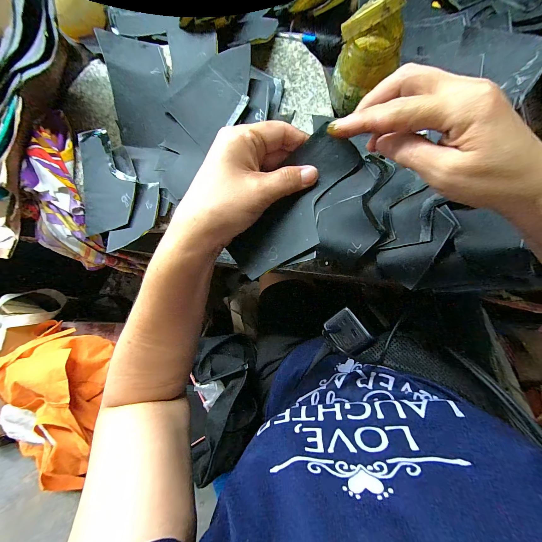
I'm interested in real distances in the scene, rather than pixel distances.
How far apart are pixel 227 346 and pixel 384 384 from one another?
0.31 meters

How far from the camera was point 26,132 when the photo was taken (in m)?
0.32

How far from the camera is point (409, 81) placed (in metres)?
0.16

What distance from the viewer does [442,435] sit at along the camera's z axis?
194mm

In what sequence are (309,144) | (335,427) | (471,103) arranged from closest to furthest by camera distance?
(471,103), (309,144), (335,427)

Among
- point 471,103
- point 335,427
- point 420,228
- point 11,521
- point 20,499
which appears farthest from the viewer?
point 20,499

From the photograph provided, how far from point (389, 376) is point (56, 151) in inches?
20.55

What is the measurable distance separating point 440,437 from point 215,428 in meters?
0.36

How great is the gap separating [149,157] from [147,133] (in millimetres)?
35

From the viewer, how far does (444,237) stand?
0.831 feet

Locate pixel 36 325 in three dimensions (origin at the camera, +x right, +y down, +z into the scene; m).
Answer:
(-0.520, 0.120, 0.529)

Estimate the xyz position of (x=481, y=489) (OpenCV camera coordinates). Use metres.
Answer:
(0.136, 0.141, 0.154)

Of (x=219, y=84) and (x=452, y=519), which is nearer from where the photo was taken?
(x=452, y=519)

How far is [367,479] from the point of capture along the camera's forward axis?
0.17m

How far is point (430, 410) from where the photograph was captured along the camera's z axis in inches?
8.57

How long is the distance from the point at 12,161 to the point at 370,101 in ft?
1.37

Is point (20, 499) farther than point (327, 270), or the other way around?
point (20, 499)

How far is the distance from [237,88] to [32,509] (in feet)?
2.50

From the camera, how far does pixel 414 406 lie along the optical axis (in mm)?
224

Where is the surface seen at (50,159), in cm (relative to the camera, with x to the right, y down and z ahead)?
(-29.7, -15.0, 32.2)

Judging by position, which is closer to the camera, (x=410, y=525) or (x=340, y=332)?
(x=410, y=525)

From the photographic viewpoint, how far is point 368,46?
278 millimetres

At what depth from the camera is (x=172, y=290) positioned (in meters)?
0.20
